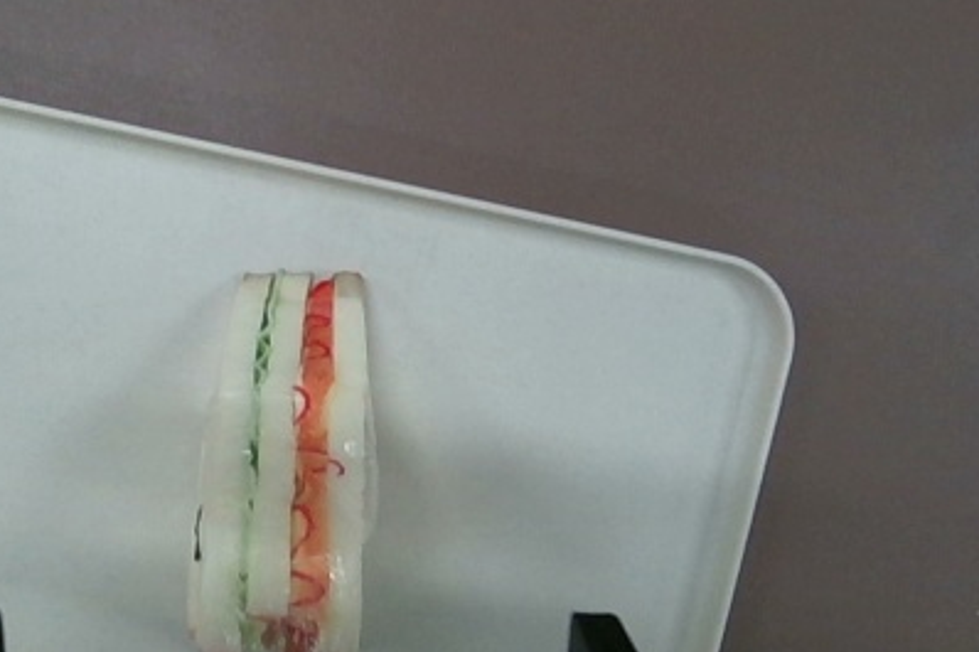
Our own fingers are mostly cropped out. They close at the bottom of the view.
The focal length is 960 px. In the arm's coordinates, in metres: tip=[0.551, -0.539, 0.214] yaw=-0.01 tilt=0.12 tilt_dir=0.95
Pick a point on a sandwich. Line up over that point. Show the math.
Sandwich: at (289, 468)
Spot straight below the gripper: (293, 457)
Error right in the picture ≈ -0.002 m
Error up in the picture ≈ -0.003 m
Picture right, in the arm's axes = (cos(yaw), sin(yaw)) = (cos(-0.01), sin(-0.01)) = (1.000, -0.010)
Picture up, in the arm's axes = (-sin(yaw), cos(yaw)) = (0.010, 1.000)
Move = error right × picture right + error up × picture up = -0.002 × (1.000, -0.010) + (-0.003) × (0.010, 1.000) = (-0.002, -0.003) m
Target = tip + move = (0.551, -0.539) + (-0.002, -0.003) = (0.549, -0.542) m
Length of the move = √((-0.002)² + (-0.003)²) = 0.004 m
Lined up to begin with (within 0.02 m)? 0.004 < 0.02, so yes
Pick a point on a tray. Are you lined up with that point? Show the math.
Tray: at (554, 333)
Spot straight below the gripper: (293, 457)
Error right in the picture ≈ 0.103 m
Error up in the picture ≈ 0.033 m
Picture right, in the arm's axes = (cos(yaw), sin(yaw)) = (cos(-0.01), sin(-0.01)) = (1.000, -0.010)
Picture up, in the arm's axes = (-sin(yaw), cos(yaw)) = (0.010, 1.000)
Move = error right × picture right + error up × picture up = 0.103 × (1.000, -0.010) + 0.033 × (0.010, 1.000) = (0.103, 0.032) m
Target = tip + move = (0.551, -0.539) + (0.103, 0.032) = (0.654, -0.507) m
Length of the move = √(0.103² + 0.032²) = 0.108 m
Lined up (within 0.02 m)? 0.108 ≥ 0.02, so no
